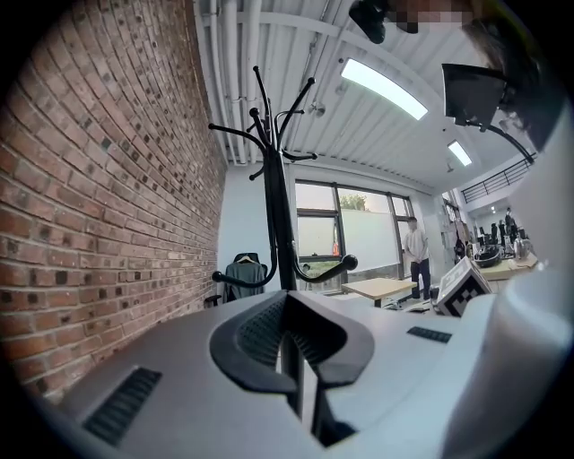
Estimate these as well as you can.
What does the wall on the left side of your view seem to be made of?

It seems to be made of bricks.

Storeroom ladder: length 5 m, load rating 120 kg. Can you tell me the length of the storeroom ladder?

The storeroom ladder is 5 m long.

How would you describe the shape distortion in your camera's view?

Strong fisheye curving

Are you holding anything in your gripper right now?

No, my gripper doesn't appear to be holding anything.

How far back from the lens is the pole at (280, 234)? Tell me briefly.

Somewhere near 27 cm.

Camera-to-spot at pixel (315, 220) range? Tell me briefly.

Estimated at 252 cm.

